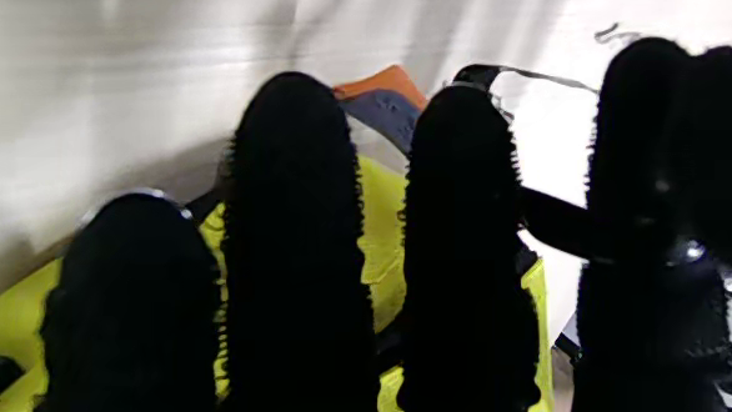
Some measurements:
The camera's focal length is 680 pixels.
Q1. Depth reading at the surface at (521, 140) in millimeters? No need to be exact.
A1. roughly 299mm

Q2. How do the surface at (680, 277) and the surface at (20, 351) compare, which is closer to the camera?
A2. the surface at (680, 277)

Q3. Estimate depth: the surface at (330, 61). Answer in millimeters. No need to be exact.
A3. roughly 173mm

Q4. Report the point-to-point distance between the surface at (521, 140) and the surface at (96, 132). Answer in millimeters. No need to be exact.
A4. roughly 200mm

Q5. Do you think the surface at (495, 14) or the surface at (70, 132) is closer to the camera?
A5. the surface at (70, 132)

